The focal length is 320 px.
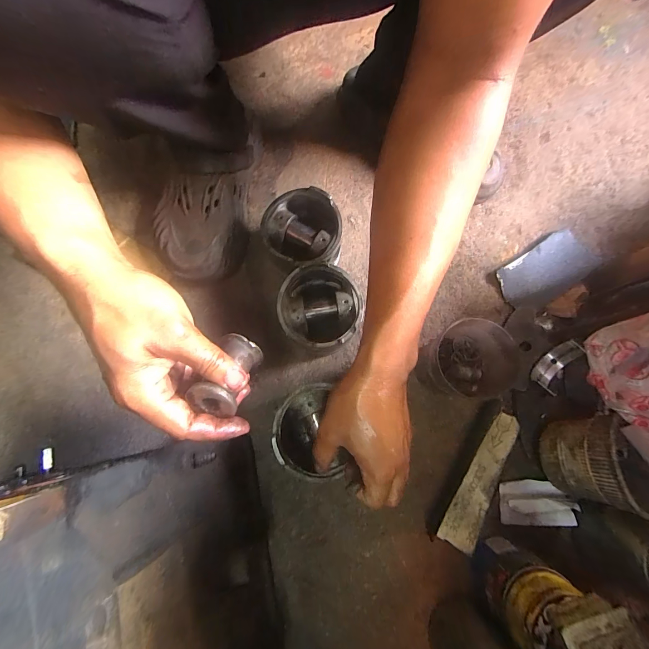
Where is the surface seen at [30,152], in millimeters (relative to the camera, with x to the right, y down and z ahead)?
(-201, -118, 220)

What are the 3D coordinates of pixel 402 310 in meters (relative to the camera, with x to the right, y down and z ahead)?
(0.061, -0.011, 0.253)

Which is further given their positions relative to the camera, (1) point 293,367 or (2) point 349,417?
(1) point 293,367

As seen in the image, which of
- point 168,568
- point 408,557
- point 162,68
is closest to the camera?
point 162,68

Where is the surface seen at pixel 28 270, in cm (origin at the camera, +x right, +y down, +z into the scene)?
(-41.0, -7.5, 44.7)

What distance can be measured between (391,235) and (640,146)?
54.5 centimetres

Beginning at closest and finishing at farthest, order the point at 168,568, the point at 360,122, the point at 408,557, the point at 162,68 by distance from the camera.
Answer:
the point at 162,68 → the point at 168,568 → the point at 408,557 → the point at 360,122

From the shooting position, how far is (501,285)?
0.437m

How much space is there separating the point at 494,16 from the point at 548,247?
0.354 metres

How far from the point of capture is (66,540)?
6.08 inches

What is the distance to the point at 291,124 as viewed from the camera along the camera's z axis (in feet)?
1.654

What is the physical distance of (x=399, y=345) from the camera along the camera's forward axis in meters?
0.258

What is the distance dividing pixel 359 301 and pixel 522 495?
0.293 meters

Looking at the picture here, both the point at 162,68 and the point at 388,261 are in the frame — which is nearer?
the point at 162,68

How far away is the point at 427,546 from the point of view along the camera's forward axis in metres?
0.367

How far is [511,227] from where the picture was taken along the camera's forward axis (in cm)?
46.6

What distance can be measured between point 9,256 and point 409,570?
656mm

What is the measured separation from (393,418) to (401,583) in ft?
0.763

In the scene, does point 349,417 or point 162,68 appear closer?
point 162,68

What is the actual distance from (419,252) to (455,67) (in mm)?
119

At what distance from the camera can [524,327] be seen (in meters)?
0.415

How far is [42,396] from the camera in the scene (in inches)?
16.03

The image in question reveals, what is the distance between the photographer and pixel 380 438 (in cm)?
26.4
